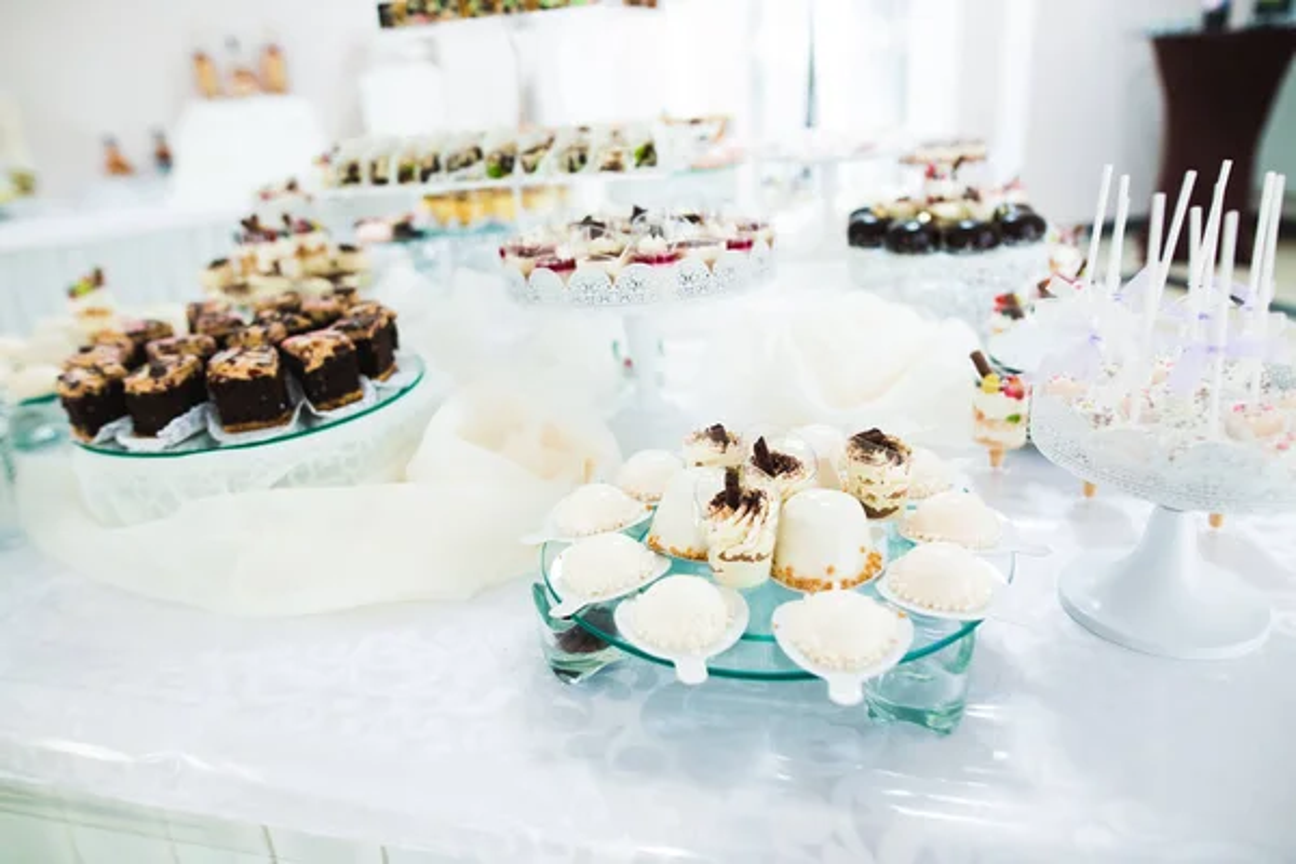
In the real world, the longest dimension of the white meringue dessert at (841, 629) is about 0.07 meters.
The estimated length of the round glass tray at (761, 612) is 0.28 meters.
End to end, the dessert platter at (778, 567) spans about 0.30 meters.
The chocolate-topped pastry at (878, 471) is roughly 0.04 meters across.
